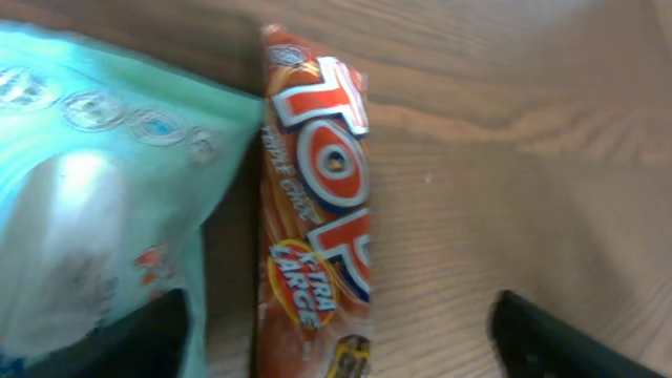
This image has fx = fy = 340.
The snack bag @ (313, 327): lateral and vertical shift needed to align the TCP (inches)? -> left by 0.3, then down by 0.9
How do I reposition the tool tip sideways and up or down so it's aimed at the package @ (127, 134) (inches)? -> left by 2.4, then up by 1.7
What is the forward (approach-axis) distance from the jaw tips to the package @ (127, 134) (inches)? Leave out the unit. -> 1.1
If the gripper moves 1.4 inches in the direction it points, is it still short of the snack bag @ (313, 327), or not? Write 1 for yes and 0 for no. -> 0
